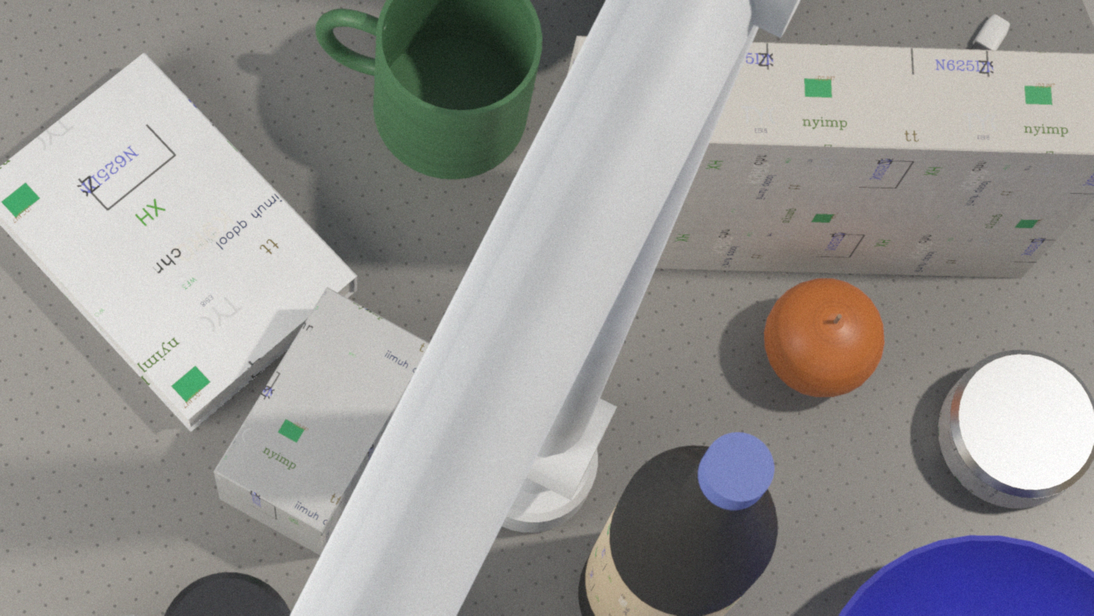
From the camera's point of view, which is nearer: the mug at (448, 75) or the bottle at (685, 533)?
the bottle
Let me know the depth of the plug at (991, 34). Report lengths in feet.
4.5 feet
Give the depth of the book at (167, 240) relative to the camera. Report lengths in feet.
4.1 feet
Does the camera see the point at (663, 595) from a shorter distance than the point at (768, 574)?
yes
